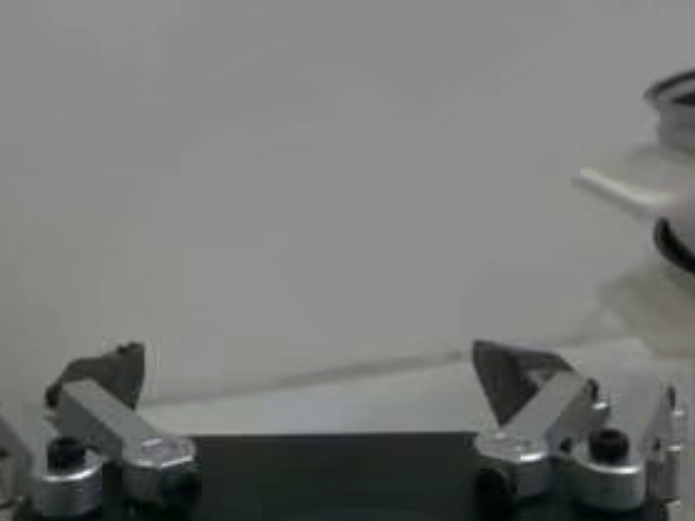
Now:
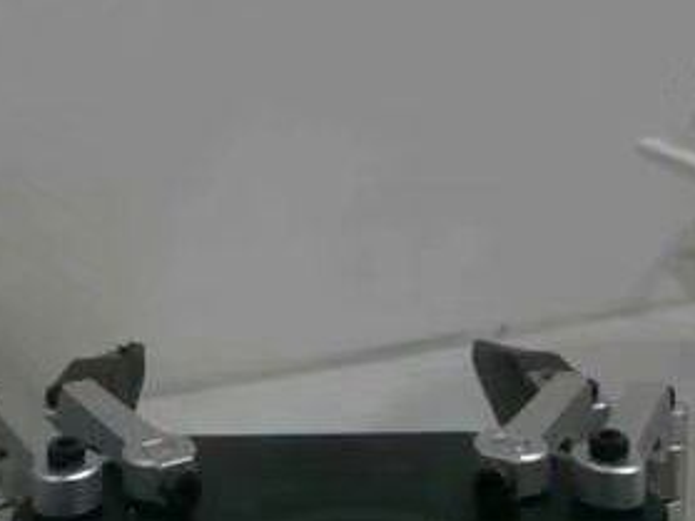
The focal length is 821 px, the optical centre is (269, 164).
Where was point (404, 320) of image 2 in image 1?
[358, 342]
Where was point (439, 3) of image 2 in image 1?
[401, 30]
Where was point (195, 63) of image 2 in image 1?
[158, 79]
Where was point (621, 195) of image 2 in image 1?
[574, 225]
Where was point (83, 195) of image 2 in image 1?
[41, 207]
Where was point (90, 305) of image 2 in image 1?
[45, 318]
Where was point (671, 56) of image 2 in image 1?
[625, 90]
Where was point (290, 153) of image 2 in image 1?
[249, 172]
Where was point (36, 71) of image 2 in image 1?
out of view
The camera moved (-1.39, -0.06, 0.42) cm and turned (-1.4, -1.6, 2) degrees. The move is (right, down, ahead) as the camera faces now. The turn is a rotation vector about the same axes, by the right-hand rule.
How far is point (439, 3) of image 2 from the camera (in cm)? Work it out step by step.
In image 1: (401, 30)
Lens distortion: small
Without the rotation = (401, 30) rotated by (1.4, 1.6, -2) degrees = (420, 4)
Parallax in x = 420 - 439 = -19 px
Pixels from centre = 420 - 269 = 151 px
Depth = (focal length * move right - pixels from centre * move ahead) / parallax = (821 * (-1.39) - 151 * 0.42) / (-19) = (-1141.19 - 63.42) / (-19) = -1204.61 / (-19) = 63.4 cm
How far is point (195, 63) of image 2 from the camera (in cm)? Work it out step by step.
In image 1: (158, 79)
Lens distortion: small
Without the rotation = (158, 79) rotated by (1.4, 1.6, -2) degrees = (178, 63)
Parallax in x = 178 - 195 = -17 px
Pixels from centre = 178 - 269 = -91 px
Depth = (focal length * move right - pixels from centre * move ahead) / parallax = (821 * (-1.39) - (-91) * 0.42) / (-17) = (-1141.19 - (-38.22)) / (-17) = -1102.97 / (-17) = 64.9 cm
